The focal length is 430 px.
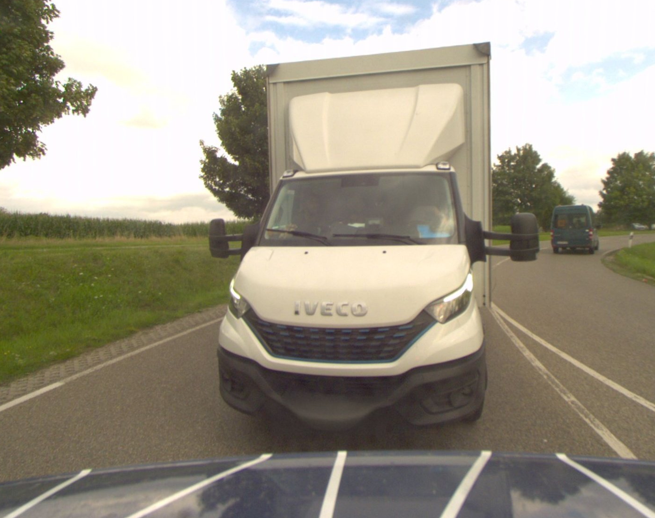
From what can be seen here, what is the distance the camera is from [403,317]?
2.69 m

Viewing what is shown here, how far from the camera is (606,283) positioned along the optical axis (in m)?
12.3

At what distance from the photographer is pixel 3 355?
6.16 m

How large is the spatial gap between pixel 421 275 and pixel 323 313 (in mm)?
819

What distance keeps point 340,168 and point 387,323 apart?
1914 millimetres

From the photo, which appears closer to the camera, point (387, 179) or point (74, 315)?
point (387, 179)

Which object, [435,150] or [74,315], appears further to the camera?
[74,315]

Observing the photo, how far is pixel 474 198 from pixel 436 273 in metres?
1.80

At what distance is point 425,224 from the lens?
4.25 m

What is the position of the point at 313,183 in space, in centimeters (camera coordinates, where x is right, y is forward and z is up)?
(-12, 411, 74)

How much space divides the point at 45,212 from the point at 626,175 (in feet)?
214

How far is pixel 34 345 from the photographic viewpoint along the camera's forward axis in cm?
676

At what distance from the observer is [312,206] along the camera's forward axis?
4.76 m

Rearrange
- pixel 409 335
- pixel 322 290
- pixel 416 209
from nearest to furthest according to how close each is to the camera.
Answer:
pixel 409 335 → pixel 322 290 → pixel 416 209

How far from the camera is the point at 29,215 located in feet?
94.4

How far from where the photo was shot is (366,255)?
135 inches

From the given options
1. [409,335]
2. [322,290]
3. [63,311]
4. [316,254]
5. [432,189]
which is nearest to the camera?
[409,335]

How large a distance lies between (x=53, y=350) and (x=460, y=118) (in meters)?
6.25

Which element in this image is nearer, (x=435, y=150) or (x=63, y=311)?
(x=435, y=150)

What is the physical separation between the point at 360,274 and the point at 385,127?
1843mm

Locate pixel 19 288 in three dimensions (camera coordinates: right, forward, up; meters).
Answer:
(-5.67, 8.19, -0.52)

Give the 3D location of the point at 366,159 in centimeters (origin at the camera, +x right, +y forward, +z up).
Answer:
(39, 403, 95)

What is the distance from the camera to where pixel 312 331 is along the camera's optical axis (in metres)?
2.77
